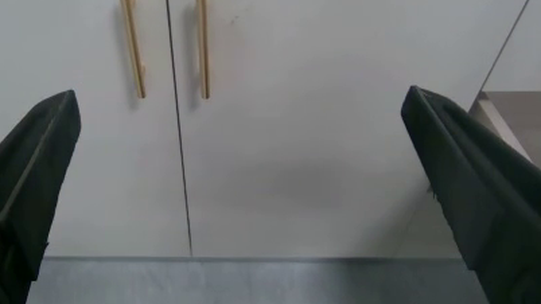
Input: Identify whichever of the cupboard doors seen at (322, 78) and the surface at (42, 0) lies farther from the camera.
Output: the cupboard doors seen at (322, 78)
